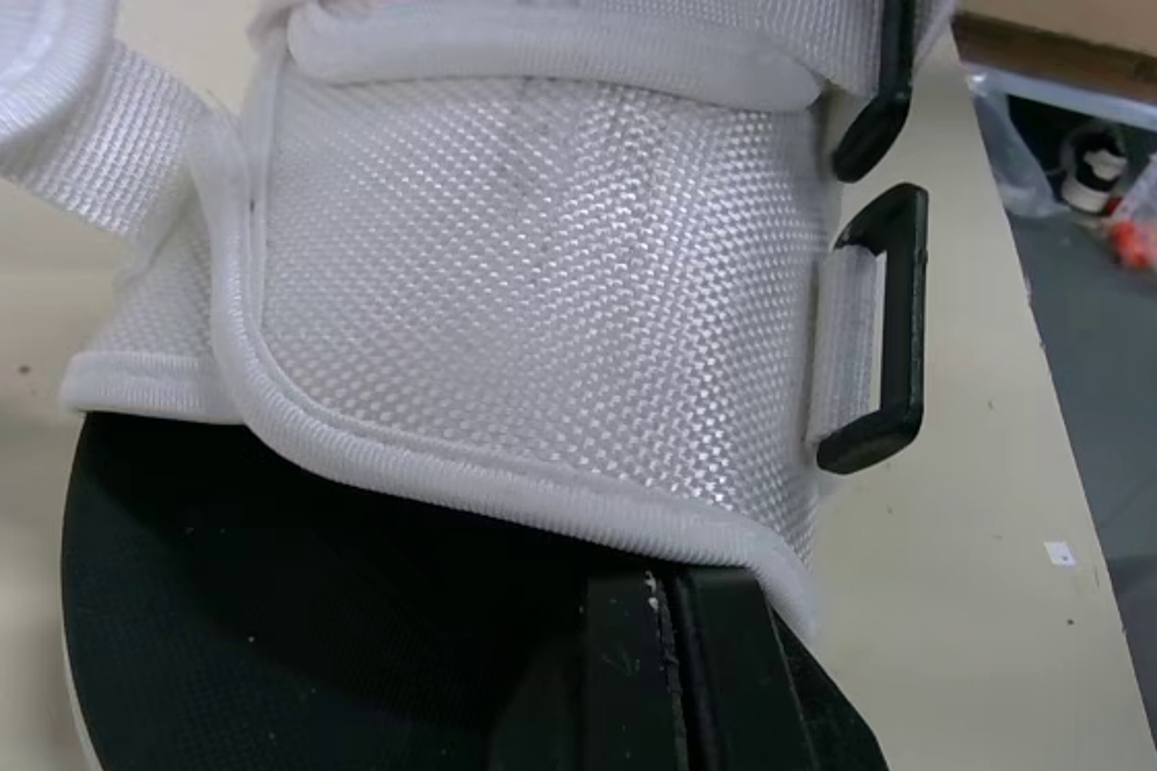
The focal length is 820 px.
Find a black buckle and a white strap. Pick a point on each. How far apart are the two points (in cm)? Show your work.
Black buckle: pixel (877, 124), depth ≈ 9.8 cm
White strap: pixel (104, 165), depth ≈ 10.6 cm
Difference across the image ≈ 9.9 cm
Depth difference = 10.6 - 9.8 = 0.8 cm
Total distance = √(difference across the image² + depth difference²) = √(9.9² + 0.8²) = 9.9 cm
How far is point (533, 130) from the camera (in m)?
0.091
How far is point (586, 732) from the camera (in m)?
0.061
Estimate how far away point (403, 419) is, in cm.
8.0
